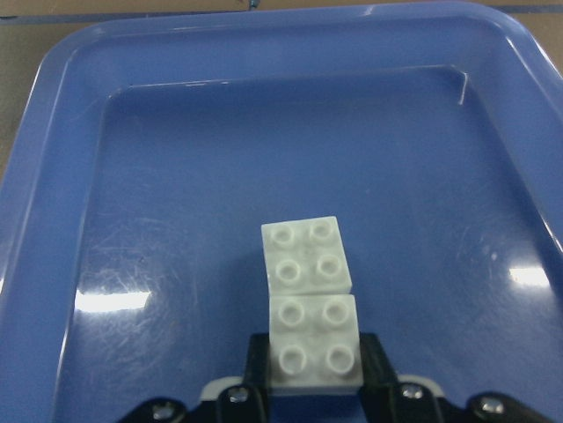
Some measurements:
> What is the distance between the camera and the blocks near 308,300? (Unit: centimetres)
I'd say 15.2 cm.
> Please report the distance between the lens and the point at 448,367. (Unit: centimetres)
Roughly 15.9 cm from the viewpoint.
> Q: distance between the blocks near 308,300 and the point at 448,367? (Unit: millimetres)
Somewhere around 62 mm.
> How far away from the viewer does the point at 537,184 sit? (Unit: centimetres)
Roughly 20.1 cm from the viewpoint.
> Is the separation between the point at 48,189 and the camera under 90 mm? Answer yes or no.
No
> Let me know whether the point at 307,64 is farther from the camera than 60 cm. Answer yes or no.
No
